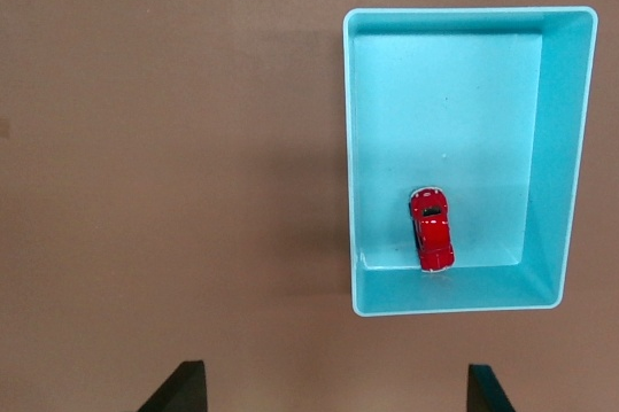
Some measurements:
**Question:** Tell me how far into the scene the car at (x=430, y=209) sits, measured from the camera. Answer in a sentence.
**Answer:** The car at (x=430, y=209) lies at roughly 542mm from the camera.

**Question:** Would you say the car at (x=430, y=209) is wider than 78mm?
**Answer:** No.

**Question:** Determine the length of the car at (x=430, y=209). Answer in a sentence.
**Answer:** A ruler laid along the car at (x=430, y=209) would read about 107mm.

